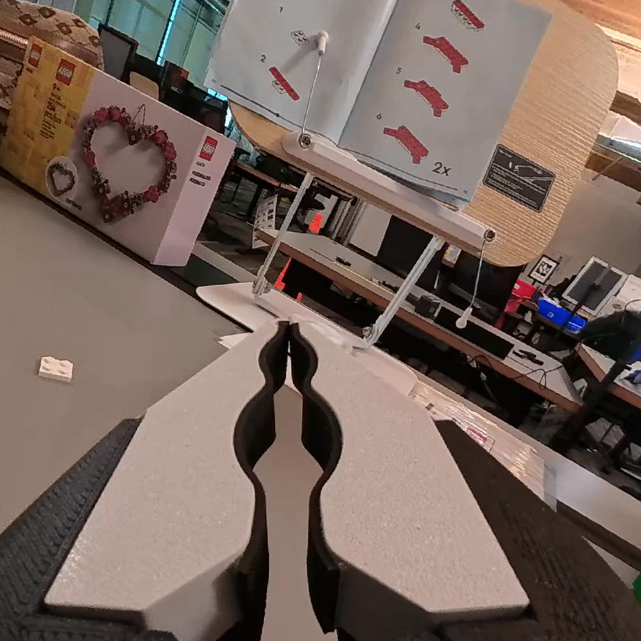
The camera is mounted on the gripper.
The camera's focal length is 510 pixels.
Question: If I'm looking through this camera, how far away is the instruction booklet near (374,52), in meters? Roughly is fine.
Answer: It's about 0.47 m away.

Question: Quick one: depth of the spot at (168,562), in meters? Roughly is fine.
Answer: 0.07 m, roughly.

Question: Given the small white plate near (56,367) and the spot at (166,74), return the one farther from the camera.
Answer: I think the spot at (166,74).

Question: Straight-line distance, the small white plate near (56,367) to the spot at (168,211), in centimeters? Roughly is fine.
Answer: Estimated: 26 cm.

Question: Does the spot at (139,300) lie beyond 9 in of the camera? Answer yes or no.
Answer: yes

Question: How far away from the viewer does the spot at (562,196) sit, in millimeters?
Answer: It's 530 mm away.

